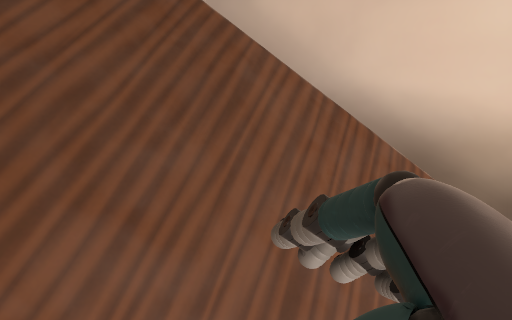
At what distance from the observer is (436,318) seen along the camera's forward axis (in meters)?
0.091

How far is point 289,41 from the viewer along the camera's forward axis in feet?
2.526

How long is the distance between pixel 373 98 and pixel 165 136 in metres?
0.534

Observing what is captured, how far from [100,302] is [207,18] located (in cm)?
29.9

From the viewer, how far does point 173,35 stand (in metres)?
0.417

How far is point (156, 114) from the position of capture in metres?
0.360

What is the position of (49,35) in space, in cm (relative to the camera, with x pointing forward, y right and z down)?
(34.0, -15.4, -9.3)

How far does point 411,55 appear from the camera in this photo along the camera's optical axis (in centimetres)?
72.8

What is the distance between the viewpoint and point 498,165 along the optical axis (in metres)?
0.828

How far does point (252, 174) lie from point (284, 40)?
0.444m

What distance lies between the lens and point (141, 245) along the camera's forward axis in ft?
0.976

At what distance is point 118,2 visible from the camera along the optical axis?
399 millimetres

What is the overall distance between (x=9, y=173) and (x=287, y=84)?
28.6 centimetres

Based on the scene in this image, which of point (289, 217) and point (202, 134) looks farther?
point (202, 134)

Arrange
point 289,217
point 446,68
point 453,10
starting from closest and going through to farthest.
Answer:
point 289,217
point 453,10
point 446,68

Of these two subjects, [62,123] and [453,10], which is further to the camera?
[453,10]

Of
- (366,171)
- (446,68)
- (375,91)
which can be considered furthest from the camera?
(375,91)

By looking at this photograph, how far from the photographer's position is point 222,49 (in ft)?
1.466

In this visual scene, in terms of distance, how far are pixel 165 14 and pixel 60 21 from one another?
103 millimetres

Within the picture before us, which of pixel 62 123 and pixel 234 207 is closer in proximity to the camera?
pixel 62 123

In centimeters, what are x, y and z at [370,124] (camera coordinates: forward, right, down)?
(84.2, 21.1, -6.5)

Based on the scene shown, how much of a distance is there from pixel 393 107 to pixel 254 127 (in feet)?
1.516

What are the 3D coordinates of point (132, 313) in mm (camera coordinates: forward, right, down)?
(273, -74, 92)
